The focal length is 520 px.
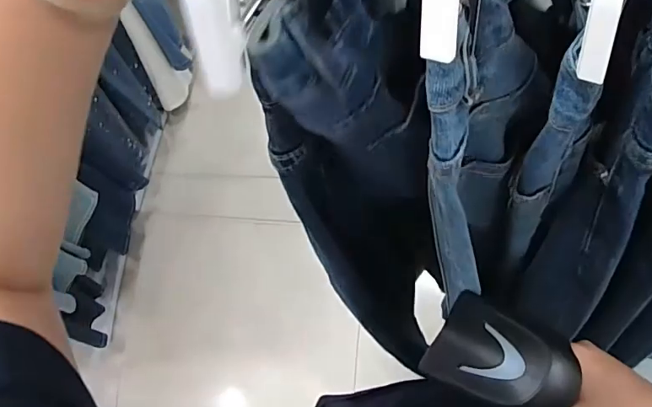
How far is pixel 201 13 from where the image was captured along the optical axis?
14.3 centimetres

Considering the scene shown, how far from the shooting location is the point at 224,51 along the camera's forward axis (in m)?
0.156

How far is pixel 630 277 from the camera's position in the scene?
15.04 inches

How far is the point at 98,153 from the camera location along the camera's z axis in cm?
130.2

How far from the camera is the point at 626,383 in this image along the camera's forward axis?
295 mm

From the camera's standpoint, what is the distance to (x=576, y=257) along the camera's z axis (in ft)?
1.107

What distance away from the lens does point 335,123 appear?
9.49 inches
